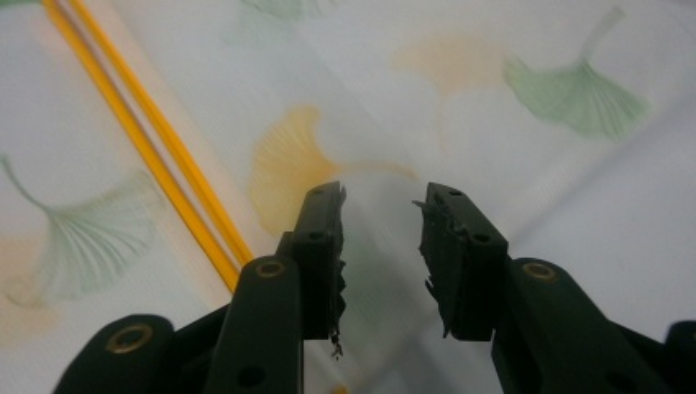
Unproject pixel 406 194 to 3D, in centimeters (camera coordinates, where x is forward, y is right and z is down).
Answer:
(14.8, 2.4, -0.1)

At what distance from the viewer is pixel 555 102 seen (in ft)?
0.55

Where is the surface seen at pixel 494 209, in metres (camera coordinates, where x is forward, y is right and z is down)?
(0.148, 0.061, 0.005)

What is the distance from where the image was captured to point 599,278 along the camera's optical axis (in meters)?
0.14

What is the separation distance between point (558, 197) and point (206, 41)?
0.576 feet

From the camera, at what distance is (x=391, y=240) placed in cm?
14.1

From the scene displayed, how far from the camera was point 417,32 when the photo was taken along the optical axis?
180mm

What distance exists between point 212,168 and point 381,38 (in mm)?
103

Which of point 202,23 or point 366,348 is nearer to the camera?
point 366,348

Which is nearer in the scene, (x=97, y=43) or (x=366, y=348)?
(x=366, y=348)

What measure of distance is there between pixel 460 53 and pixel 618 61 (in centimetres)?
8.3

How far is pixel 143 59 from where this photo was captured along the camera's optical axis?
165 millimetres

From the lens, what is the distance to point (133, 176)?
0.475 feet

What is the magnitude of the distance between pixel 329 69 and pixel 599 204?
0.437 ft

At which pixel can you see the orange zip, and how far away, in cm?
(150, 153), 14.8 cm

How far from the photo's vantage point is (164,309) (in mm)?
128

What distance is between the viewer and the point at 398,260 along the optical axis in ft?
0.45
